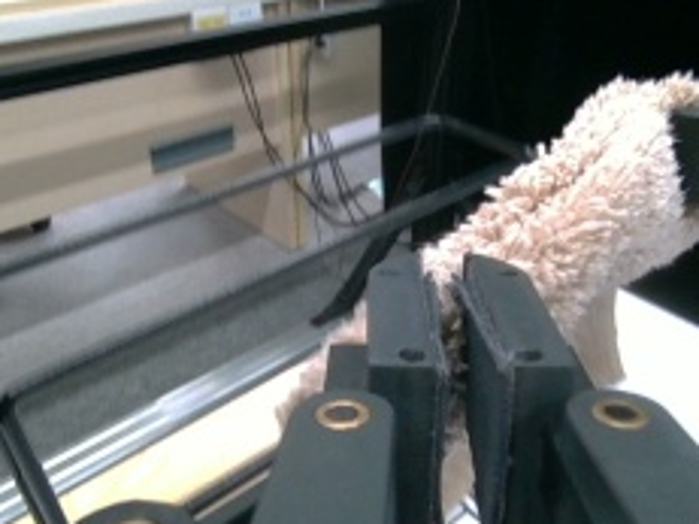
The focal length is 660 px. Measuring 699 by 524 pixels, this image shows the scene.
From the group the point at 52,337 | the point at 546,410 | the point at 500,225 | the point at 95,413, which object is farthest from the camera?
the point at 52,337

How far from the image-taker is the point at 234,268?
176.2 centimetres

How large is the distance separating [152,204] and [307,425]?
6.743ft

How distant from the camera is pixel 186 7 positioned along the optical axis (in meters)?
1.30

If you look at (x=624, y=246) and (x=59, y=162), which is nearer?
(x=624, y=246)

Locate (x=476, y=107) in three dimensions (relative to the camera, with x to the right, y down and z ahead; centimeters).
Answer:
(29.4, -35.5, 150.7)

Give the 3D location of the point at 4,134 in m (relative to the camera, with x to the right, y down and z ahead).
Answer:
(-0.634, -0.234, 1.236)

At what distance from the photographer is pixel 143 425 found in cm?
130.8

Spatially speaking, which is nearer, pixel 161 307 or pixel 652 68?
pixel 652 68

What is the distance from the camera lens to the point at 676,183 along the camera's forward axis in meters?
0.15

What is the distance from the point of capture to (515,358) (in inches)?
3.02

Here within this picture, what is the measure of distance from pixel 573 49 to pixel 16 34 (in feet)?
3.47

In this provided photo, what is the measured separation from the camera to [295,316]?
5.222 feet

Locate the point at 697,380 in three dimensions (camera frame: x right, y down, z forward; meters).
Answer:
(0.285, 0.097, 0.523)

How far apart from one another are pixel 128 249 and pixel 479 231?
1.82 m

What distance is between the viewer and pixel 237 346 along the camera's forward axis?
150.0 centimetres

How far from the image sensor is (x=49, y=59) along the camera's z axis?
926 mm

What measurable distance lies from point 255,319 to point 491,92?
2.503 feet

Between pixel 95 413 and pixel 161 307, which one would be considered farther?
pixel 161 307

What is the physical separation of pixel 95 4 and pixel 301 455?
1.32 m

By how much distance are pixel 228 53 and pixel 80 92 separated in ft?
1.25

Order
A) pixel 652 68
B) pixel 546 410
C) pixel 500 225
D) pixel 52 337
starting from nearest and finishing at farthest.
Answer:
pixel 546 410 < pixel 500 225 < pixel 652 68 < pixel 52 337

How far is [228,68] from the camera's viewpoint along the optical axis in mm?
1473
